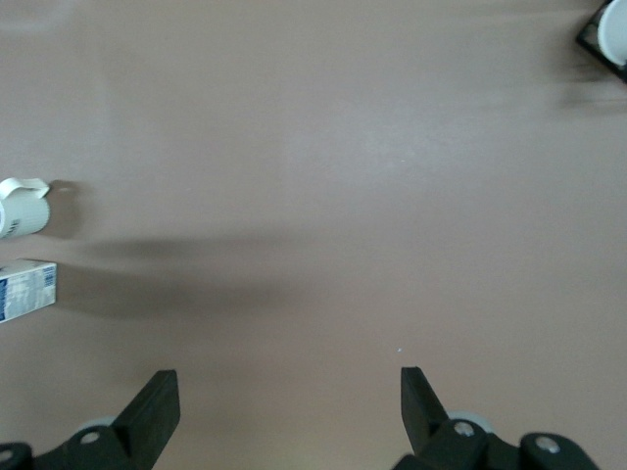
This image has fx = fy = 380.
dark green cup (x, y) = not in view
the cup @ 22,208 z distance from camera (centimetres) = 55.7
